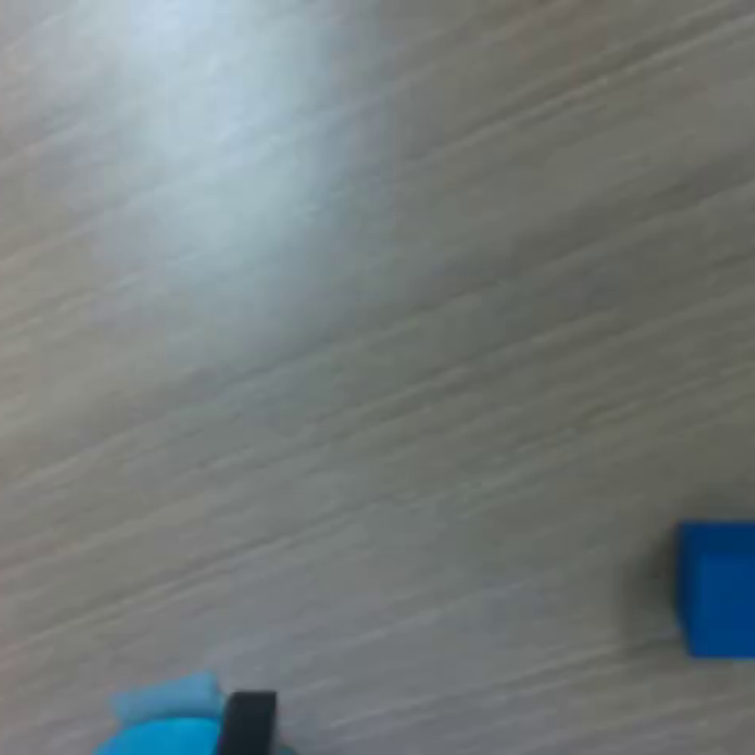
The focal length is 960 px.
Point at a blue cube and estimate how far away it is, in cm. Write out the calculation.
Pixel: (741, 570)
Edges: (743, 522), (743, 658)
Size in the image = 658 - 522 = 136 px
Real size ≈ 3.4 cm
Distance from the camera = focal length × real size / size in the image = 960 × 3.4 / 136 = 24.0 cm
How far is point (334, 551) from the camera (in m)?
0.268
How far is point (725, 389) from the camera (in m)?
0.245
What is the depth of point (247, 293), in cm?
25.9
